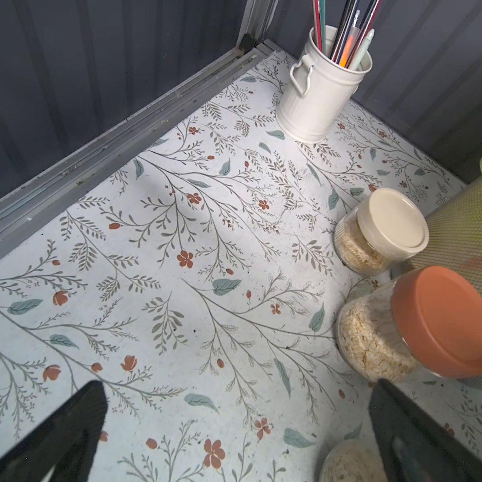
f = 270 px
how far left or right do the fingers have to go to be in line with the cream lid seen at column 391, row 219
[1] 0.17 meters to the left
[2] 0.17 meters to the right
2
How far ahead along the tool axis is the cream lid seen at column 391, row 219 from the TCP?
[1] 0.21 meters
[2] 0.12 meters
1
